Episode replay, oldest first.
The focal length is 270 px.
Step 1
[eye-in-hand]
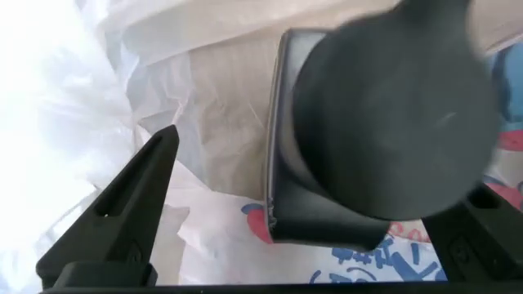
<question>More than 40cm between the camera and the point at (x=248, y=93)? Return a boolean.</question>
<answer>False</answer>
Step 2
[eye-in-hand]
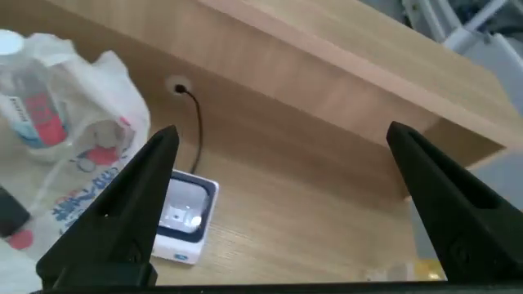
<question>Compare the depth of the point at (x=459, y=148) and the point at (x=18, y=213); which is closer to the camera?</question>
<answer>The point at (x=18, y=213).</answer>
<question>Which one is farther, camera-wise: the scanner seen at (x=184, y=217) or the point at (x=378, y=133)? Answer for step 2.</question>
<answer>The point at (x=378, y=133).</answer>
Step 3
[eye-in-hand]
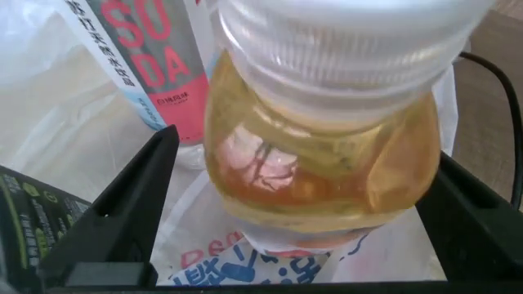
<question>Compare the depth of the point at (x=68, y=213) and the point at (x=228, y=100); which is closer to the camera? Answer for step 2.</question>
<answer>The point at (x=68, y=213).</answer>
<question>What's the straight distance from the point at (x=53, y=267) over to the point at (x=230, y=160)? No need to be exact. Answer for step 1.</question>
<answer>13cm.</answer>
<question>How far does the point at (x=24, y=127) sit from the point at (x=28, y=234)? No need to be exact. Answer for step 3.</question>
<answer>15cm.</answer>
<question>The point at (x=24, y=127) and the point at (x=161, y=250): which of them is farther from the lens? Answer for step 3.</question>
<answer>The point at (x=24, y=127).</answer>
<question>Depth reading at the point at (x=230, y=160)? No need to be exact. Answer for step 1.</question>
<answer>18cm.</answer>
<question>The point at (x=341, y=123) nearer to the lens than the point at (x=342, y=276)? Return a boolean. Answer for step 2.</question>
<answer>False</answer>
